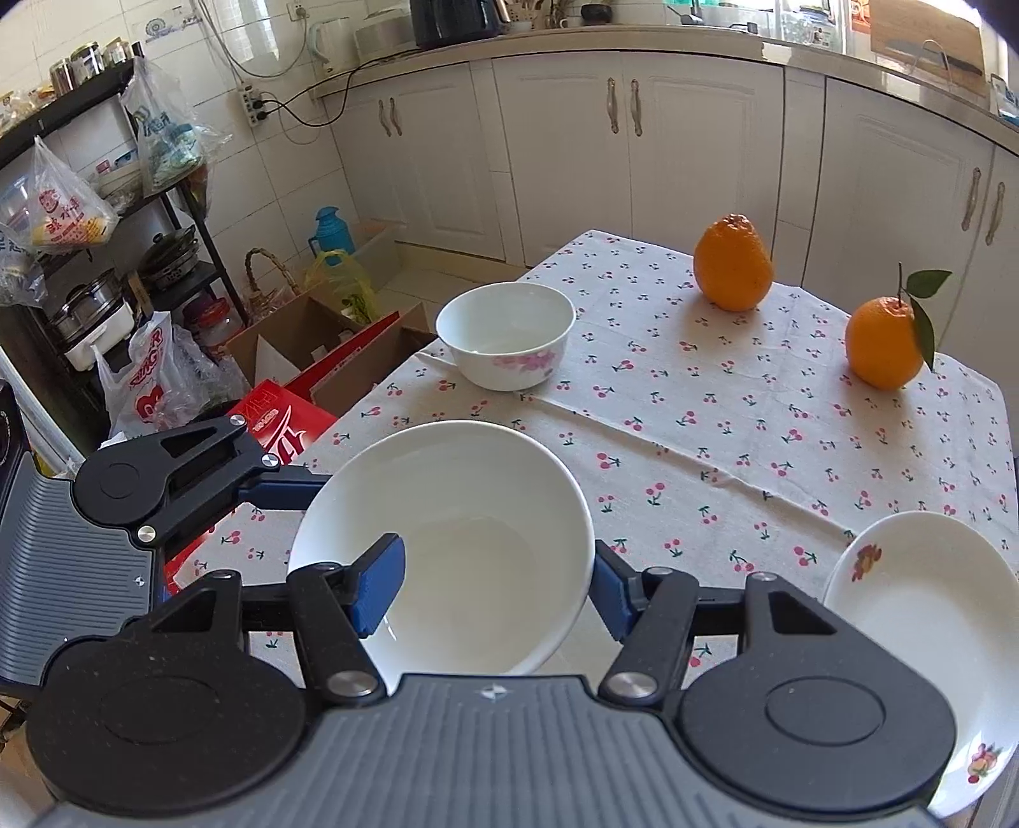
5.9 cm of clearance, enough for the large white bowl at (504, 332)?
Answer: No
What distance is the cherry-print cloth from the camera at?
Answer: 31.6 cm.
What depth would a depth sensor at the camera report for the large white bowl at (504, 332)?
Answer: About 41.4 cm.
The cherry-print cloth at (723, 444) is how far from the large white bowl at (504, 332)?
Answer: I get 21.0 cm.
